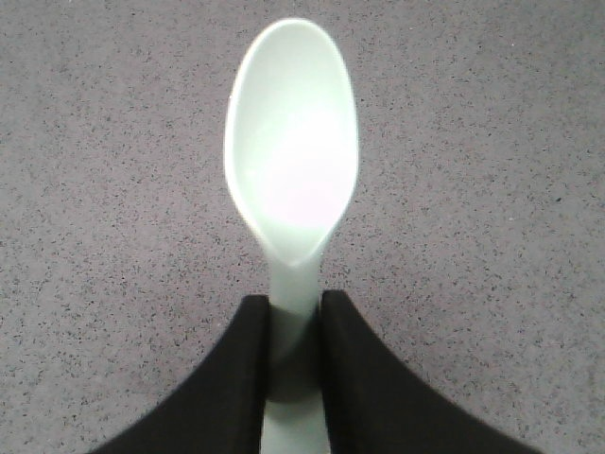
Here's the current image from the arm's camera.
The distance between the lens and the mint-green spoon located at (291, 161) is 11.5 cm.
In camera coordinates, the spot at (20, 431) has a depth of 35.7 cm.
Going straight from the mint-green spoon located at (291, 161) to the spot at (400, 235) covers 33.5 cm.
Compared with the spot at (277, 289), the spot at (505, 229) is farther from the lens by 32.2 cm.
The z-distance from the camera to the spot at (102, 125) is 47.2 cm.
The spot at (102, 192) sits 44.1 cm from the camera.
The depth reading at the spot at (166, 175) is 45.1 cm.
